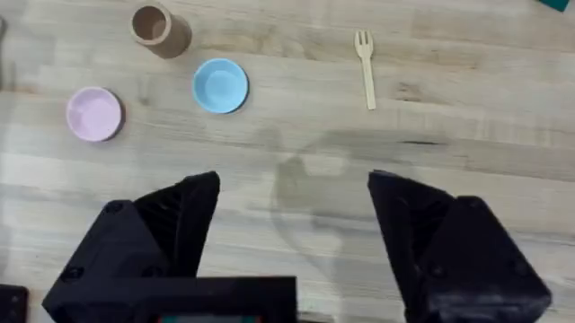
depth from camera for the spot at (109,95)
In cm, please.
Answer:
About 47.2 cm.
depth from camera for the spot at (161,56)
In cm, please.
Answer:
About 47.0 cm.
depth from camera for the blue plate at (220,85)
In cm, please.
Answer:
About 47.7 cm.
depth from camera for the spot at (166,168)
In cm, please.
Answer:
About 48.7 cm.
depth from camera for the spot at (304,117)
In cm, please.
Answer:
About 48.2 cm.
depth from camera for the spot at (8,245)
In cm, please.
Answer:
About 49.1 cm.
